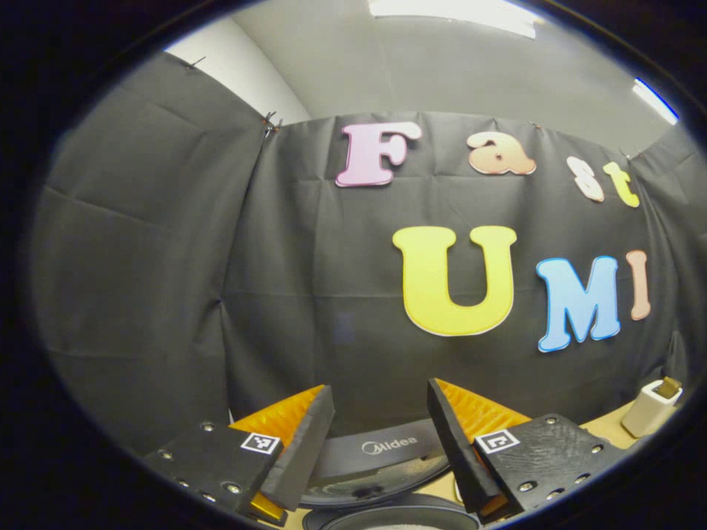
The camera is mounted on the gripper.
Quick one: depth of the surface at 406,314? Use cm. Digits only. 56.1
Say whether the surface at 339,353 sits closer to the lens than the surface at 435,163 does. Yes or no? Yes.
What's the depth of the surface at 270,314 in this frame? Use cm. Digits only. 64.0
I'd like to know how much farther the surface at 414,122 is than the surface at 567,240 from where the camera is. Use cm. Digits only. 27.2
